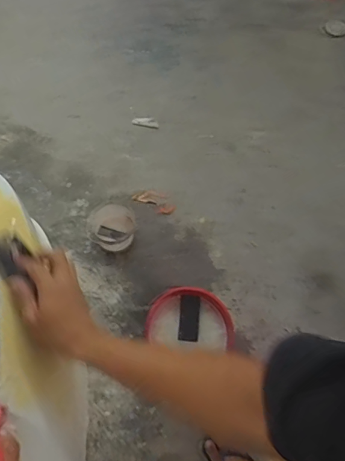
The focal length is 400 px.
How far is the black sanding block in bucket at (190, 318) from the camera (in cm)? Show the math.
Opposite edges: (191, 294), (187, 342)
Actual size ≈ 14.6 cm
Size in pixels = sqrt((191 - 187)^2 + (342 - 294)^2) = 48 px
Distance from the camera = focal length * actual size / size in pixels = 400 * 14.6 / 48 = 121.7 cm
